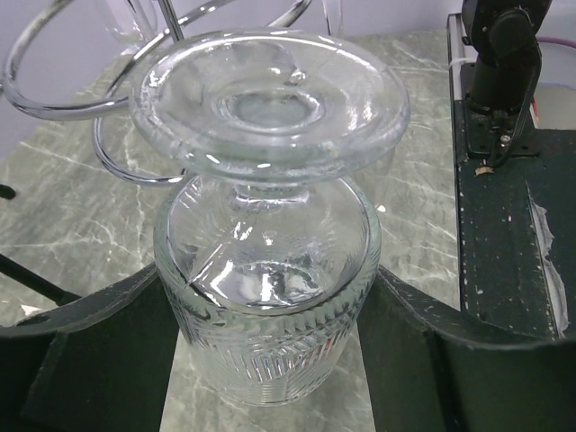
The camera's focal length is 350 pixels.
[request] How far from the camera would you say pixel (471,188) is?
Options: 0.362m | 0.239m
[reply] 0.362m
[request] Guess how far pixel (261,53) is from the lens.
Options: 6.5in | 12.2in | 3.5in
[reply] 3.5in
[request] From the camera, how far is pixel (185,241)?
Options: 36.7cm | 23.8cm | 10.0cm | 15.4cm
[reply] 10.0cm
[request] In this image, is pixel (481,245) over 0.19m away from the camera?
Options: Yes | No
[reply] Yes
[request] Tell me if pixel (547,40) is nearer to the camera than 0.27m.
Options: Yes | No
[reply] No
